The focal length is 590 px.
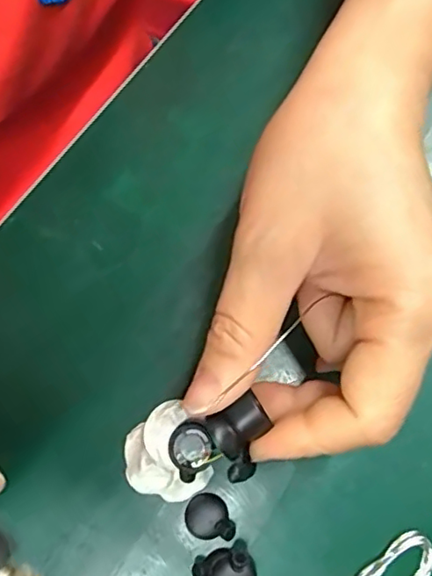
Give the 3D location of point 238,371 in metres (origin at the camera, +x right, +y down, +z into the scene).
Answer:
(0.006, 0.024, 0.167)

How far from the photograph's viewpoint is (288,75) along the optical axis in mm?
261

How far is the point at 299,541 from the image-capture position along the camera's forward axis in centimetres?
21.7

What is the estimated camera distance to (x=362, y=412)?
0.514 feet

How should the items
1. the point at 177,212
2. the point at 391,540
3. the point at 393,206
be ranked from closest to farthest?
the point at 393,206
the point at 391,540
the point at 177,212

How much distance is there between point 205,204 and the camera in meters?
0.243

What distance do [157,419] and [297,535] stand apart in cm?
7.3

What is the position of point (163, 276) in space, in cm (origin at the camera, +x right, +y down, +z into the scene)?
(-2.1, -0.4, 23.9)

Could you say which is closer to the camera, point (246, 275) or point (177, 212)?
point (246, 275)

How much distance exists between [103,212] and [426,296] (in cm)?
14.3

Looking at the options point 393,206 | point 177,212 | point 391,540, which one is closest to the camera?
point 393,206

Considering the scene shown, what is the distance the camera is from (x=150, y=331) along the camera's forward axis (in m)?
0.235

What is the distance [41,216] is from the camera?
24.6 cm

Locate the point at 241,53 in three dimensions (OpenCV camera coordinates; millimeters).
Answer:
(12, -103, 263)

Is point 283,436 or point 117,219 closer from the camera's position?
point 283,436

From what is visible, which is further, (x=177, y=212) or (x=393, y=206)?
(x=177, y=212)

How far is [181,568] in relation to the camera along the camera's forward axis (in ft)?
0.710

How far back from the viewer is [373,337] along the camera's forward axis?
158 millimetres

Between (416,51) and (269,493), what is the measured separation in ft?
0.527

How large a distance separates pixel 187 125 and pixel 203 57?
0.110ft

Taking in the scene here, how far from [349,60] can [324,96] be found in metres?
0.014

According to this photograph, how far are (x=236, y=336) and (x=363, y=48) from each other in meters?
0.091

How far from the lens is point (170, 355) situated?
23.3cm
